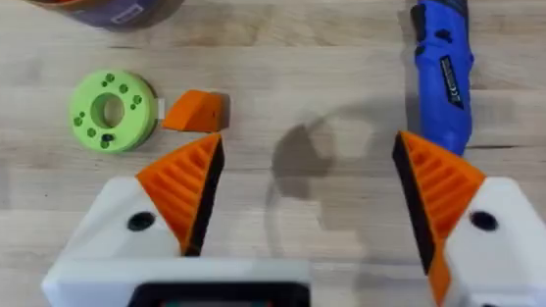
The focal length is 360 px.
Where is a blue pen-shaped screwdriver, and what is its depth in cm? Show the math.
Location: (441, 47)
Edges: (415, 56), (471, 52)
Apparent size = √((471 − 415)² + (56 − 52)²) = 56 px
Physical size ≈ 5.1 cm
Depth = focal length × physical size ÷ apparent size = 360 × 5.1 ÷ 56 = 32.8 cm
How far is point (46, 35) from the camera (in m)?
0.407
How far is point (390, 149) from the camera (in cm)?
37.3
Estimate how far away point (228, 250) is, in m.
0.381
